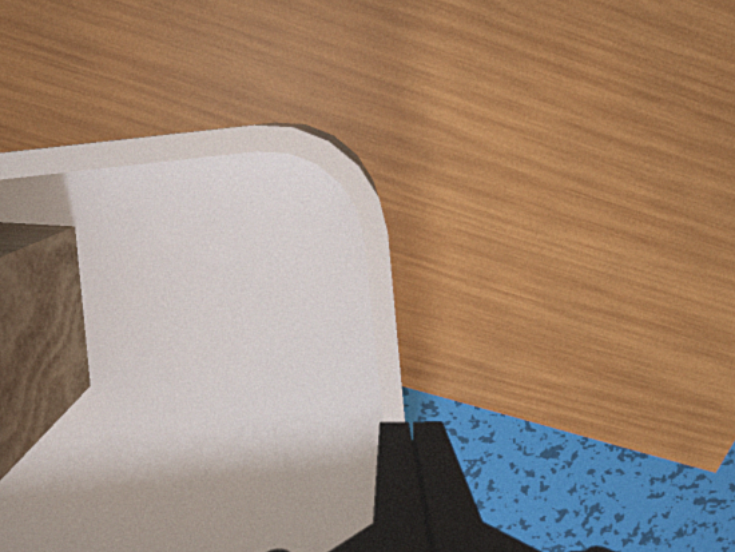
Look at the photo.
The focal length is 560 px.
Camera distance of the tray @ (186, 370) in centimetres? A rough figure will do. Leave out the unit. 16
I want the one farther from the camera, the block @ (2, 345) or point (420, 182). point (420, 182)
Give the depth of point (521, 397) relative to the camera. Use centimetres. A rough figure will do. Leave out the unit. 17
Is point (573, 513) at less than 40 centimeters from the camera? Yes.
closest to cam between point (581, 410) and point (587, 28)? point (587, 28)
